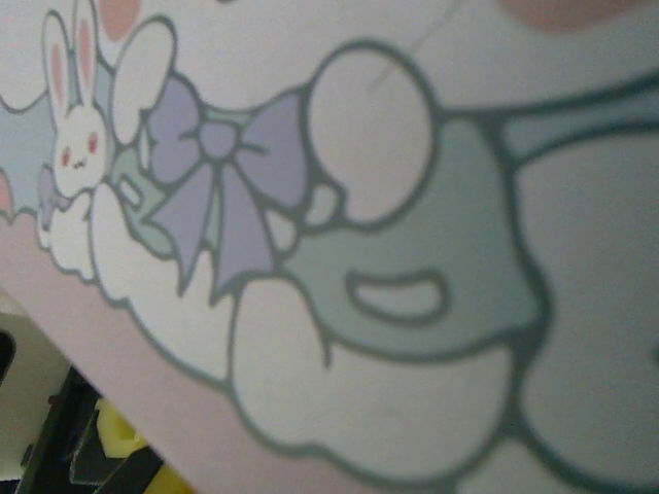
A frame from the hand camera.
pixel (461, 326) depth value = 4.7 centimeters
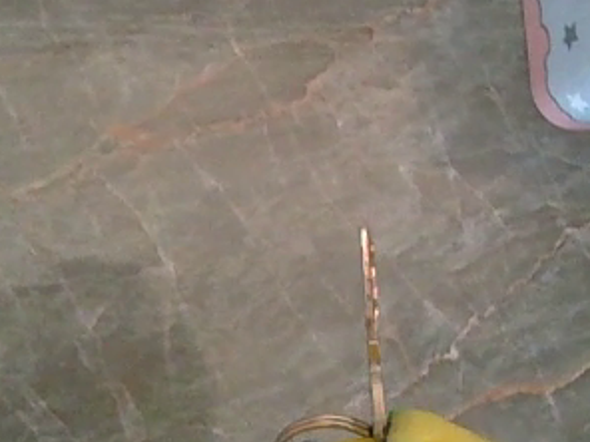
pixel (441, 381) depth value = 20.3 centimeters
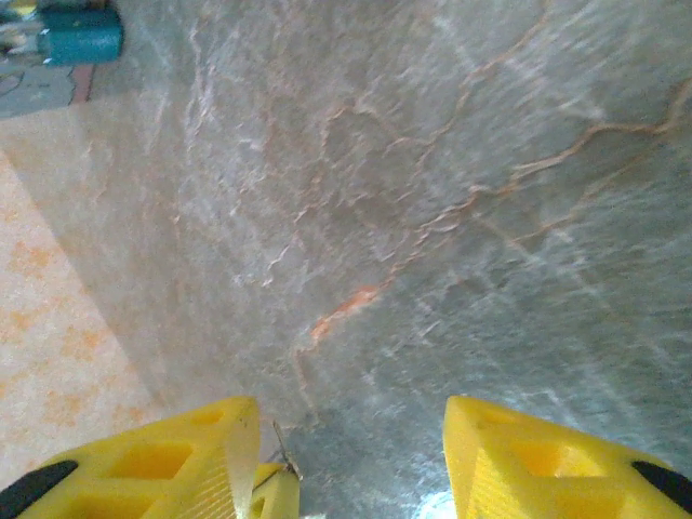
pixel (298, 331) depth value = 17.3 centimeters
